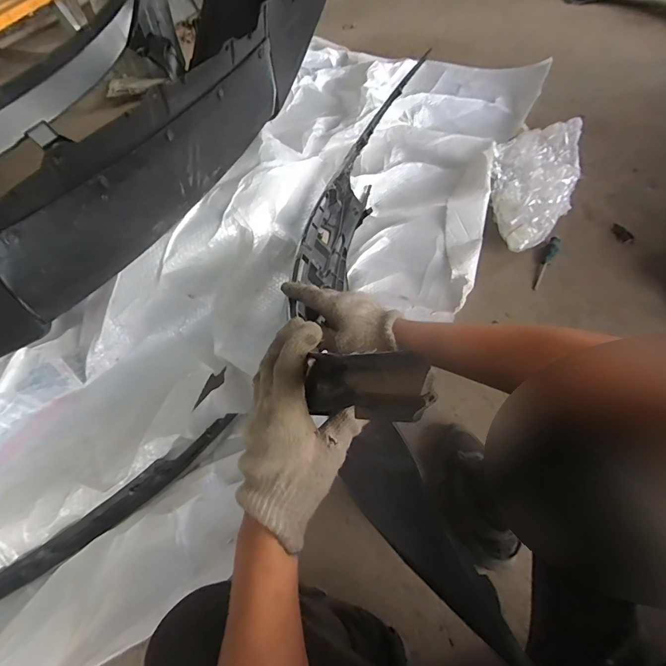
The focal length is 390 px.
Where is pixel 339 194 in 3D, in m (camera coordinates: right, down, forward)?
(0.017, -0.373, 1.048)

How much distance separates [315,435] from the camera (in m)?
0.301

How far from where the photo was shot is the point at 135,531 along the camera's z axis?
2.363 feet

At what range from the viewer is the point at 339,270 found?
970mm

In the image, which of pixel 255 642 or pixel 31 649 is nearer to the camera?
pixel 255 642

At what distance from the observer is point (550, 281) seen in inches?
41.24

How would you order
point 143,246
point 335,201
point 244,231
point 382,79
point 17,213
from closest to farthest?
point 17,213, point 143,246, point 244,231, point 335,201, point 382,79

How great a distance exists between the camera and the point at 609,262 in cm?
106.0

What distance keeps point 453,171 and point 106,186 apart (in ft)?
3.233

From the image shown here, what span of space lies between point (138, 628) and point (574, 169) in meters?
1.524

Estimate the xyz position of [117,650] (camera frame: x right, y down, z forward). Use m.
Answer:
(-0.341, 0.504, 0.618)

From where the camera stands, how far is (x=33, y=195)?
577mm

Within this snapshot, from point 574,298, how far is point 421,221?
0.463 metres

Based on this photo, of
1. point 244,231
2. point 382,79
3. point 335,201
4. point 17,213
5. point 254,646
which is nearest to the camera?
point 254,646

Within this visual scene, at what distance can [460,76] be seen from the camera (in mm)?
1562

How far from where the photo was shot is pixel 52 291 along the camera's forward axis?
690 millimetres

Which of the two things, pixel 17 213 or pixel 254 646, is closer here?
pixel 254 646

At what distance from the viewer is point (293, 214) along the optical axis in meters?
1.050

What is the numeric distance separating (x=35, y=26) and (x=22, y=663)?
270.8 cm

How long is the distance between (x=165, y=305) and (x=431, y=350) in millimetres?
727

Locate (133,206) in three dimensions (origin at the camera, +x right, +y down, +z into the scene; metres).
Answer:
(-0.387, -0.244, 0.753)

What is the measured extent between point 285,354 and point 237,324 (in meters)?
0.699
